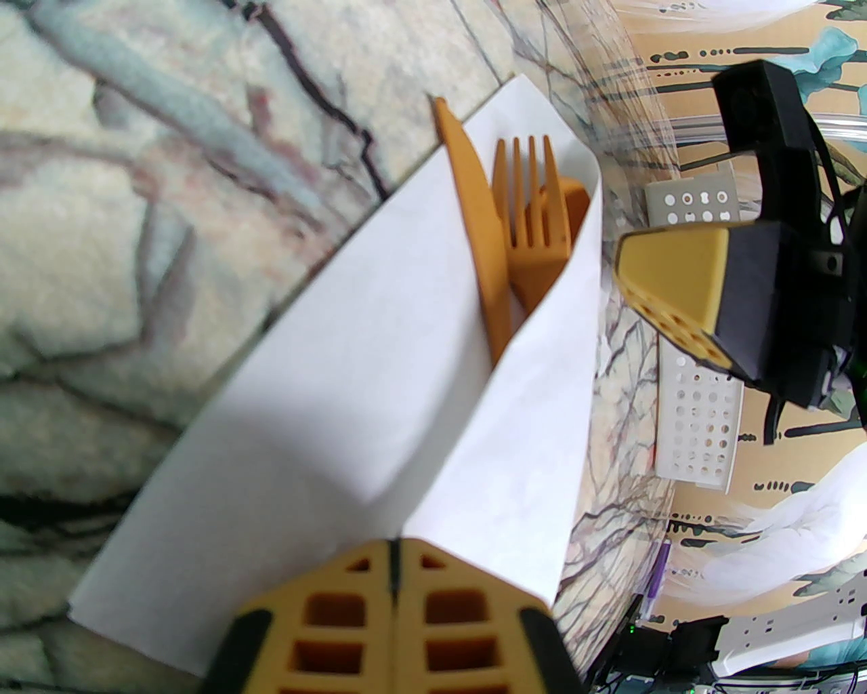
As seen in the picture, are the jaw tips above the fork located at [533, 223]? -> No.
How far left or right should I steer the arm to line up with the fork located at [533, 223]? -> 4.7 cm to the right.
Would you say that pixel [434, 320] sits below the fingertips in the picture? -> No.
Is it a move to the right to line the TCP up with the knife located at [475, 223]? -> Yes.
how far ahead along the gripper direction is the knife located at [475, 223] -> 5.4 cm.
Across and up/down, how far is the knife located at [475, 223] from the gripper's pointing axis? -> 2.9 cm to the right, 5.5 cm up.
